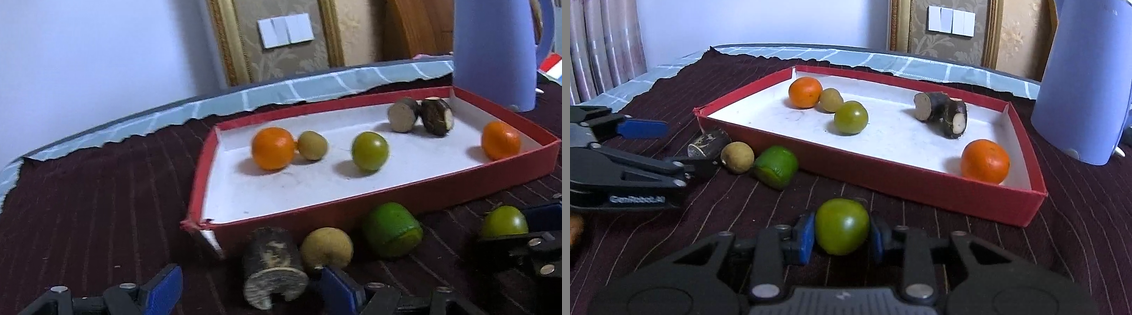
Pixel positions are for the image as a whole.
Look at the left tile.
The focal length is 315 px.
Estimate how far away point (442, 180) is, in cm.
17.8
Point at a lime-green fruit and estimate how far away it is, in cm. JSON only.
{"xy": [391, 230], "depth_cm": 16.5}
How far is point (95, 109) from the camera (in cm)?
84.8
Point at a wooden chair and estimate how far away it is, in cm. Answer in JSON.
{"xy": [406, 10], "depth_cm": 87.7}
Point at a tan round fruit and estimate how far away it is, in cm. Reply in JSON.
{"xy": [326, 249], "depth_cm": 17.0}
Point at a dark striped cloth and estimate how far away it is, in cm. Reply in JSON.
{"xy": [89, 210], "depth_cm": 31.2}
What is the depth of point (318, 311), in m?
0.16
